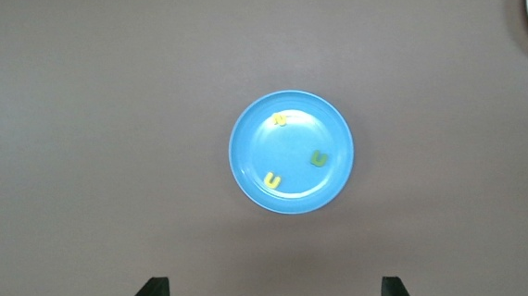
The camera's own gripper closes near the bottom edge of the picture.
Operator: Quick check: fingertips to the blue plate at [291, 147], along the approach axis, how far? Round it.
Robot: I'd say 43 cm.
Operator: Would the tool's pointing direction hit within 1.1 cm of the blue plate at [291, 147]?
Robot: No
